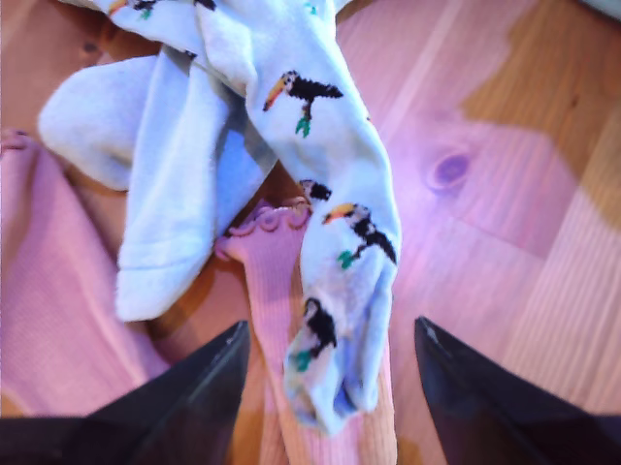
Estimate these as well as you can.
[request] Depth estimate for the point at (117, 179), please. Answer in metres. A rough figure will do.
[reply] Looks like 0.19 metres.
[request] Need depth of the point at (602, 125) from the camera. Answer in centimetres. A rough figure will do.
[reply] Looks like 21 centimetres.
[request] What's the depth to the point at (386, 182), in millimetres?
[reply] It's about 147 millimetres away.
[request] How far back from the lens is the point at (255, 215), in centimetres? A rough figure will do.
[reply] That's 20 centimetres.
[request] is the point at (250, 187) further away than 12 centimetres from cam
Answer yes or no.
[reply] Yes
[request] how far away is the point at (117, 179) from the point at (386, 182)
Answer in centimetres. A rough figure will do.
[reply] ~12 centimetres
